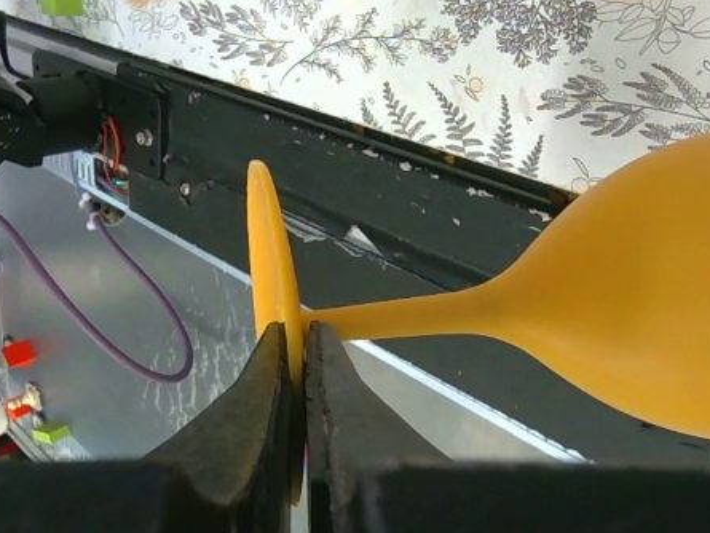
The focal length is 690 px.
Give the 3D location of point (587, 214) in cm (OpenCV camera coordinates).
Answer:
(5.2, -1.2, 15.8)

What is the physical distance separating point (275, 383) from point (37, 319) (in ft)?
2.530

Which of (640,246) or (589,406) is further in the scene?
(589,406)

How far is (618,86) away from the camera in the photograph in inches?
12.29

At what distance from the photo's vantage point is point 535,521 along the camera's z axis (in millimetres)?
33

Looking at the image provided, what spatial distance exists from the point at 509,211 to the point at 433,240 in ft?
0.170

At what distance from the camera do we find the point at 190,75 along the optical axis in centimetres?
50.8

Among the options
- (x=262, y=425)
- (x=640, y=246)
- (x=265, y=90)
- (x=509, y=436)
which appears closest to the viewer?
(x=262, y=425)

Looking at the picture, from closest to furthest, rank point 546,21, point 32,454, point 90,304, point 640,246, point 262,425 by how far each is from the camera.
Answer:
point 262,425, point 640,246, point 546,21, point 90,304, point 32,454

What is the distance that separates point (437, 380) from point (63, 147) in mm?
353

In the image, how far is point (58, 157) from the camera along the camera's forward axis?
2.124ft

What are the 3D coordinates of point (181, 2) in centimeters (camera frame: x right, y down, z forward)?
(-12.4, -18.8, 47.8)

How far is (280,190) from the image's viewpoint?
1.523 ft

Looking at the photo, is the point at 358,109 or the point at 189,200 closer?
the point at 358,109

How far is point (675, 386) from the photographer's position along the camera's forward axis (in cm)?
15.1

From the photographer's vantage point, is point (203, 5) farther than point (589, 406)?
Yes

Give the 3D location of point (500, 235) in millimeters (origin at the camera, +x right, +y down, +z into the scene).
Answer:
(75, -16, 369)

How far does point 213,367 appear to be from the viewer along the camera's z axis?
0.573m

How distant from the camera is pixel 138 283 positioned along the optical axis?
614 mm

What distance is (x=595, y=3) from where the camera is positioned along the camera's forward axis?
0.308 m

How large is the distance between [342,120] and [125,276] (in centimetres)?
30.7

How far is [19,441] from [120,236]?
476 millimetres

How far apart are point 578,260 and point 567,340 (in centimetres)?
1.8
